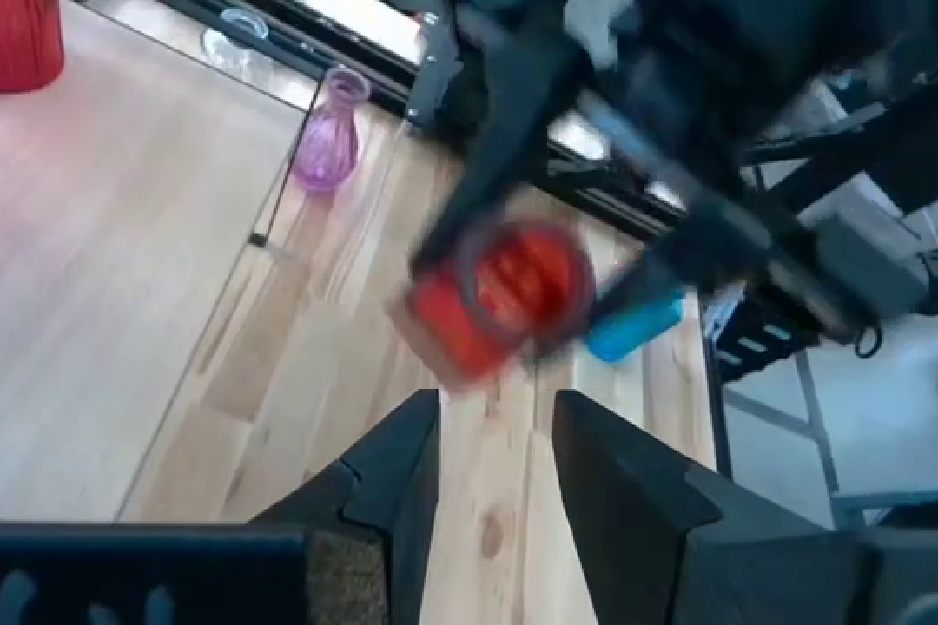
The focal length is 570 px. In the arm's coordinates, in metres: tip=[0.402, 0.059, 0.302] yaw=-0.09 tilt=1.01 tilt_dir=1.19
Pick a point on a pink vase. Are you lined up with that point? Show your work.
Pink vase: pixel (323, 164)
Where the gripper would land if lowered straight down: (315, 565)
Offset right in the image ≈ -0.020 m
Offset up in the image ≈ 0.338 m
Image right, in the arm's axes = (cos(yaw), sin(yaw)) = (cos(-0.09), sin(-0.09)) = (0.996, -0.090)
Image up, in the arm's axes = (-sin(yaw), cos(yaw)) = (0.090, 0.996)
Move = offset right × image right + offset up × image up = -0.020 × (0.996, -0.090) + 0.338 × (0.090, 0.996) = (0.011, 0.338) m
Target = tip + move = (0.402, 0.059) + (0.011, 0.338) = (0.413, 0.397) m
Length of the move = √(0.011² + 0.338²) = 0.338 m
Lined up (within 0.02 m)? 0.338 ≥ 0.02, so no
